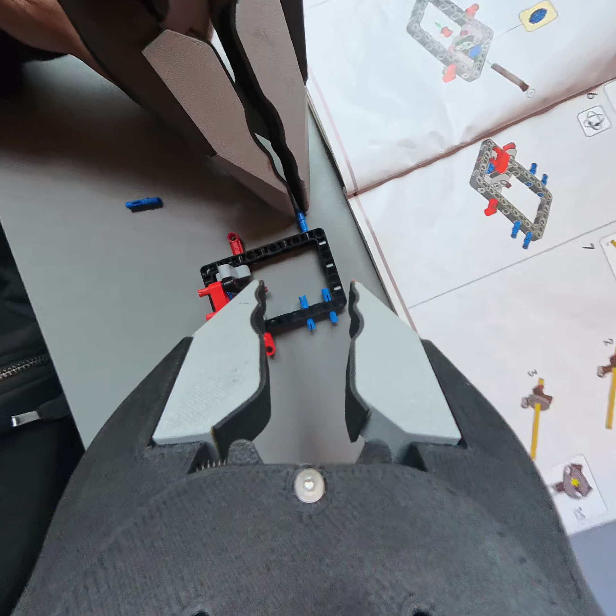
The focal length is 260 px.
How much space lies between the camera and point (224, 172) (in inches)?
7.19

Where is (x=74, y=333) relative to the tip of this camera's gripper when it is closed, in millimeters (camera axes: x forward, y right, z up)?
(39, -173, -33)

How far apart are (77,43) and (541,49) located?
24.7 centimetres

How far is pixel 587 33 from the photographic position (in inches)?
5.89

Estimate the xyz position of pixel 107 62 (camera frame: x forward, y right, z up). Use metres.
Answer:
(0.094, -0.073, 0.089)

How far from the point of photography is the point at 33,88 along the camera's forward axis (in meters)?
0.190

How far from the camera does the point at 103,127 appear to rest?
0.615 feet

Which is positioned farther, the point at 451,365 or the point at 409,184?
the point at 409,184

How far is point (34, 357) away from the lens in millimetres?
199

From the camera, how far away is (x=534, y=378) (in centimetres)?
16.9

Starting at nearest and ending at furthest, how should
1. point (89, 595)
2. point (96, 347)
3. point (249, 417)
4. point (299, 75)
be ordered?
point (89, 595)
point (249, 417)
point (299, 75)
point (96, 347)

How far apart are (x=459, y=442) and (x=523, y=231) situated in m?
0.168

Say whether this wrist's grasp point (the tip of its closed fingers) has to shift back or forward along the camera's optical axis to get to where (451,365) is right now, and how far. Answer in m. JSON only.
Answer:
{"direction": "back", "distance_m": 0.071}

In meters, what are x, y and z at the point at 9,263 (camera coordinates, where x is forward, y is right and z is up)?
(0.216, -0.249, 0.037)

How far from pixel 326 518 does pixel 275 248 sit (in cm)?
15.4

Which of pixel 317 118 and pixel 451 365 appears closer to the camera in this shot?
pixel 451 365

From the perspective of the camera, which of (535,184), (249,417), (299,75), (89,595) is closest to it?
(89,595)

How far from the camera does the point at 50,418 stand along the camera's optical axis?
19.3 cm

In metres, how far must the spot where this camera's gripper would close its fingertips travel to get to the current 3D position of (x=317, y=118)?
0.112

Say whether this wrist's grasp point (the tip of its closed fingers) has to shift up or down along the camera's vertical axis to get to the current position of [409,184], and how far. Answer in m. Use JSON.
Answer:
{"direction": "up", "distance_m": 0.068}

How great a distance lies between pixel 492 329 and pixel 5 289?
372 millimetres

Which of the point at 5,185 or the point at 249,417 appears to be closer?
the point at 249,417

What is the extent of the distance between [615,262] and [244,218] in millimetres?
242

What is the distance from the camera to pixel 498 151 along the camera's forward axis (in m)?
0.167

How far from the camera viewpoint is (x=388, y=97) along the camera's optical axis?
167 mm

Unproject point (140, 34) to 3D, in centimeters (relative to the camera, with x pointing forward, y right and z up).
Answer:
(9.5, -6.1, 10.0)

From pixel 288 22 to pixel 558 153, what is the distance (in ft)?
0.581
